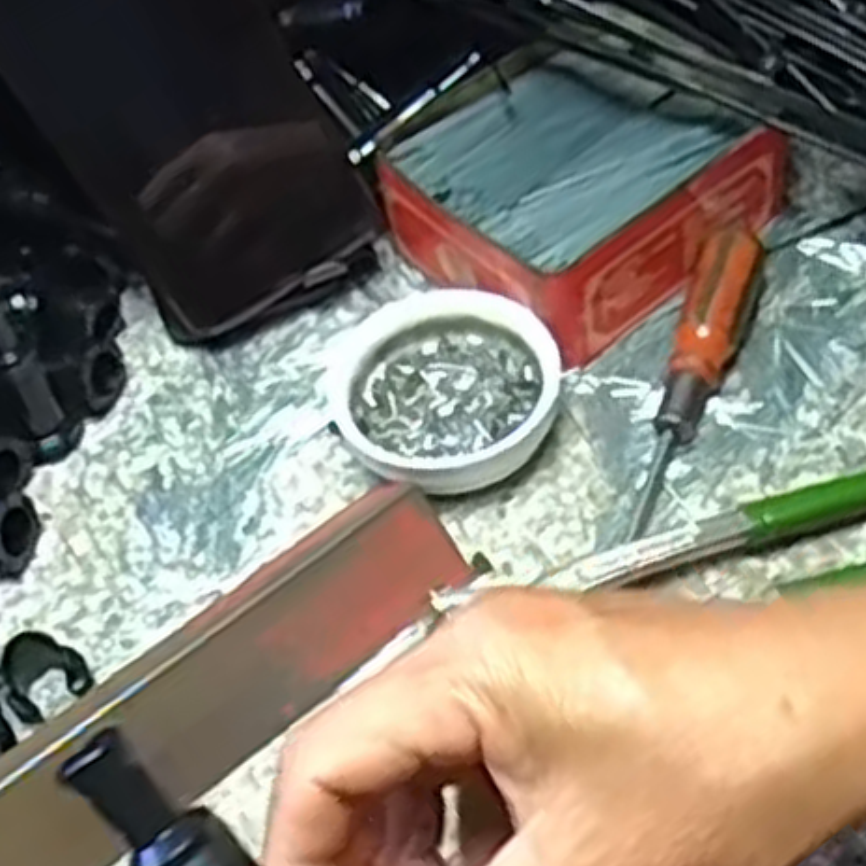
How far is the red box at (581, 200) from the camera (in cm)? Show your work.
Endpoints: (374, 164), (788, 185)
Physical size ~ 14.7 cm
Apparent size = sqrt((788 - 374)**2 + (185 - 164)**2) = 415 px
Focal length ~ 1330 px
Distance = focal length * physical size / apparent size = 1330 * 14.7 / 415 = 47.1 cm
